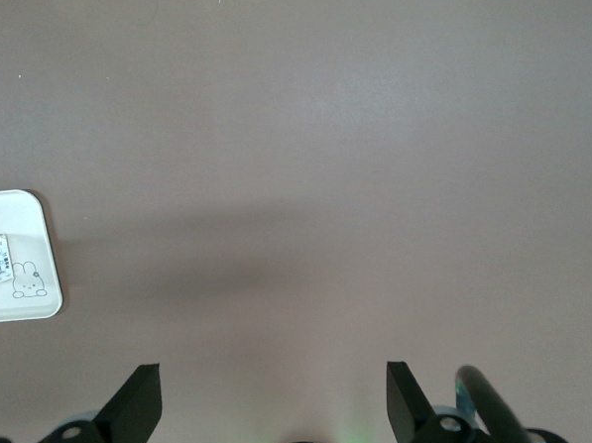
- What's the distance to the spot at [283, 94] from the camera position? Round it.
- 58 centimeters
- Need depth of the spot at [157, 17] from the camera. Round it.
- 57 centimeters
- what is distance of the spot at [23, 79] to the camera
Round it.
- 59 centimeters
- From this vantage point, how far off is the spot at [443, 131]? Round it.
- 59 centimeters
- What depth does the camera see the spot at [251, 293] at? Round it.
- 64 centimeters
